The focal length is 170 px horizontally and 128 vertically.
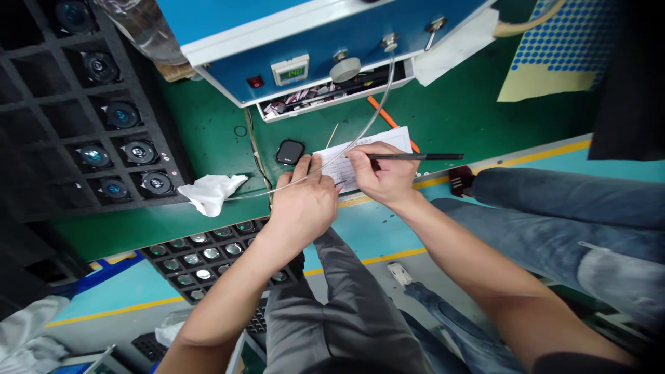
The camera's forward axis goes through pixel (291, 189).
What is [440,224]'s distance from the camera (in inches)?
8.97

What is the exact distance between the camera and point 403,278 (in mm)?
1176

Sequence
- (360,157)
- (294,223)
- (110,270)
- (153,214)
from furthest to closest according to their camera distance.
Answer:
(110,270)
(153,214)
(360,157)
(294,223)

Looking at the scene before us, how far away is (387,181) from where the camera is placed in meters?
0.21

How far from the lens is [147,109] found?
0.22m

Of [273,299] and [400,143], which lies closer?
[400,143]

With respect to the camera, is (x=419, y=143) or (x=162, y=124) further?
(x=419, y=143)

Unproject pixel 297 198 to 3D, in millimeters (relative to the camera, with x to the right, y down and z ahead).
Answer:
(7, 14, 201)

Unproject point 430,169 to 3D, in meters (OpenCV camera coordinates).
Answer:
(0.223, -0.043, 0.270)

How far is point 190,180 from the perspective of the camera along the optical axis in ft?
0.87

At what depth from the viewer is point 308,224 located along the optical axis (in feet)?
0.63

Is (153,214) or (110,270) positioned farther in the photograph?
(110,270)

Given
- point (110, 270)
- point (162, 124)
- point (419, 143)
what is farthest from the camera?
point (110, 270)

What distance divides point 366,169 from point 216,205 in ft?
0.74

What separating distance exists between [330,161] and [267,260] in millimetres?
201

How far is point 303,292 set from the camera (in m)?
0.57

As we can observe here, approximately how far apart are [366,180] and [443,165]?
0.517ft

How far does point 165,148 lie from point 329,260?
73.6 cm

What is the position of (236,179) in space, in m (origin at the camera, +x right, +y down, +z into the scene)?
(-0.089, -0.021, 0.268)

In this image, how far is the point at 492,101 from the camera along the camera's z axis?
232 mm

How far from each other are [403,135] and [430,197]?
1.02 metres

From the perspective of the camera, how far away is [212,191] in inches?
10.31

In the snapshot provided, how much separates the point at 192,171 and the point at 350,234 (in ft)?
3.69
